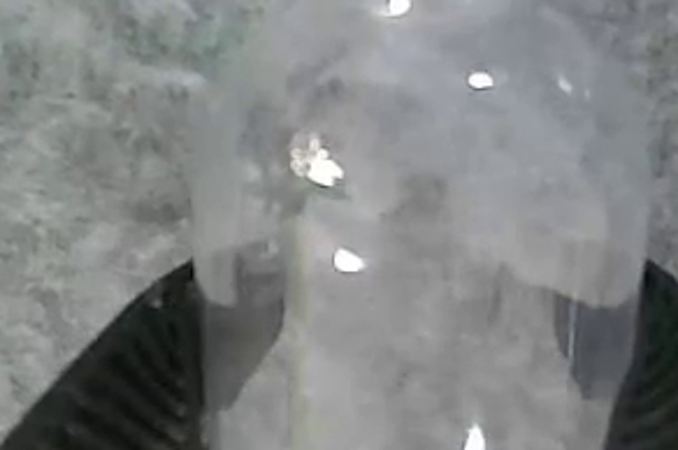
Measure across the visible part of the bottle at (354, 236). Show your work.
Physical size ≈ 5.1 cm
Edge pixels: (196, 236), (644, 236)
Apparent size = 644 - 196 = 448 px
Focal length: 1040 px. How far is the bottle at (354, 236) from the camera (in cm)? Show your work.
Distance = focal length · physical size / apparent size = 1040 · 5.1 / 448 = 11.8 cm
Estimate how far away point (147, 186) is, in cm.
12.3
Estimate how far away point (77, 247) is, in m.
0.126
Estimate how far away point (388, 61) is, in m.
0.108
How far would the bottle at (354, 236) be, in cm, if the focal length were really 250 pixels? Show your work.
Distance = focal length · physical size / apparent size = 250 · 5.1 / 448 = 2.8 cm
